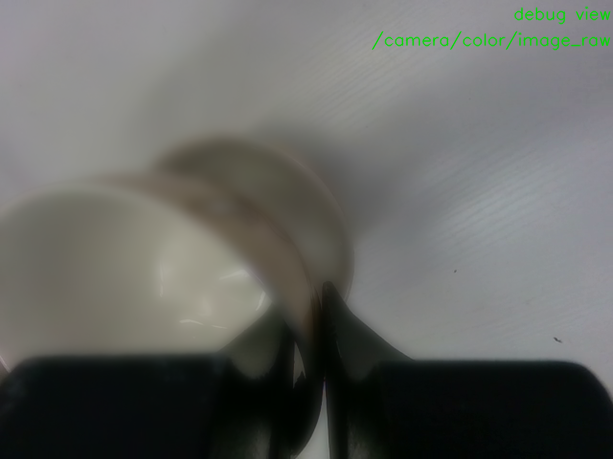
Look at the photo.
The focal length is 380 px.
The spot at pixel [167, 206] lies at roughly 9 cm from the camera.
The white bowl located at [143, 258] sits 16 cm from the camera.
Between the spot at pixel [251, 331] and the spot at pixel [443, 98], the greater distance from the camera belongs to the spot at pixel [443, 98].
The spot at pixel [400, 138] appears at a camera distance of 20 cm.
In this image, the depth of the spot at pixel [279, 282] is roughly 10 cm.
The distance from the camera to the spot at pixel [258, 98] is 21 cm.
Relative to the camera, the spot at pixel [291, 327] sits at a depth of 10 cm.
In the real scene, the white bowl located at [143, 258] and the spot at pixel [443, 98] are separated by 16 cm, point to point.
